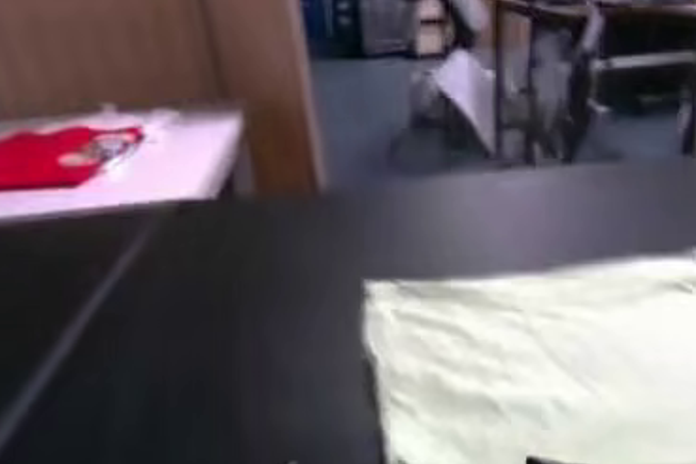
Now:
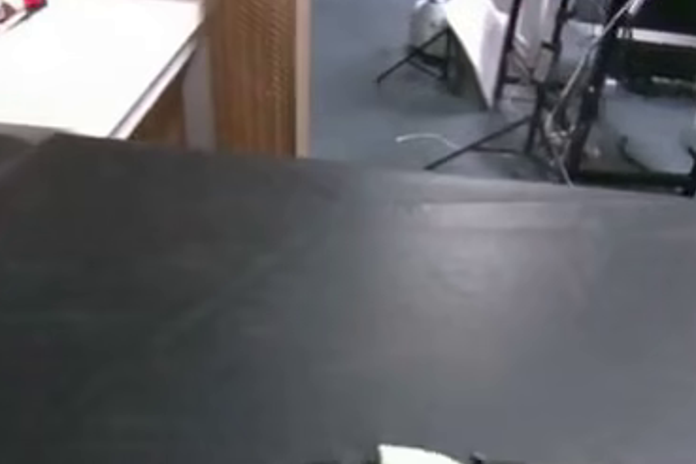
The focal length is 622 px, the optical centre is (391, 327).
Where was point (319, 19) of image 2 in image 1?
[331, 110]
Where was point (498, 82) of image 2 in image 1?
[496, 130]
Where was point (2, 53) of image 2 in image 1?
[132, 170]
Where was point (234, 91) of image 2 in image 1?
[271, 173]
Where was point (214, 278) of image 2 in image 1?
[282, 248]
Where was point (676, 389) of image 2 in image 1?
[527, 253]
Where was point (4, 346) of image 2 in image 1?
[190, 287]
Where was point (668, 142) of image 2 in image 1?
[662, 150]
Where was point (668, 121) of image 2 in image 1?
[660, 132]
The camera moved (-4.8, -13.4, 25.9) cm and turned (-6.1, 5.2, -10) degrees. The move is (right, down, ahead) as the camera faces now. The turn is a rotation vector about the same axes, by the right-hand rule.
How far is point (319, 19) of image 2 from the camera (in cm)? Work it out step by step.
Match in image 1: (331, 110)
Lens distortion: small
Without the rotation = (331, 110) rotated by (6.1, -5.2, 10) degrees = (317, 17)
Disparity in x = 317 - 319 = -2 px, too small to triangulate
Depth by eye ≈ 391.7 cm
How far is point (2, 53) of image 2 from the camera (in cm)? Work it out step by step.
Match in image 1: (132, 170)
Lens distortion: small
Without the rotation = (132, 170) rotated by (6.1, -5.2, 10) degrees = (92, 37)
Disparity in x = 92 - 2 = 90 px
Pixels from centre = 92 - 391 = -299 px
Depth = (focal length · move right - pixels from centre · move ahead) / disparity = (622 · (-4.8) - (-299) · 25.9) / 90 = (-2985.6 - (-7744.1)) / 90 = 4758.5 / 90 = 52.9 cm
